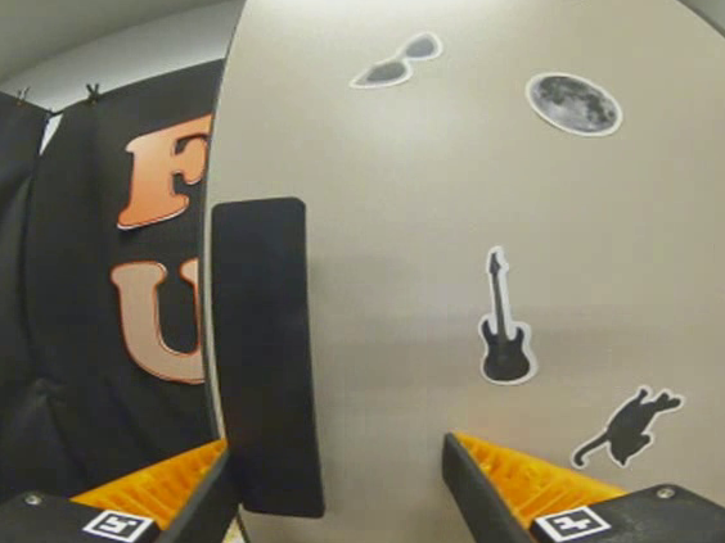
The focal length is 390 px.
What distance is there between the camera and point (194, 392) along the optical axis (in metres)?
0.612

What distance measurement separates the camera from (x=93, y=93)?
30.10 inches

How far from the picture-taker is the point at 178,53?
87.4cm

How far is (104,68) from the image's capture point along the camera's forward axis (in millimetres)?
782

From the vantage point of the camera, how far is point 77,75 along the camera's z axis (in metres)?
0.751

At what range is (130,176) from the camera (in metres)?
0.663

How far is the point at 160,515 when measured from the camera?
2.97 inches

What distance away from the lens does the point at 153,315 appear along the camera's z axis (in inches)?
23.70

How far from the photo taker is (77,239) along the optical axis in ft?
2.084
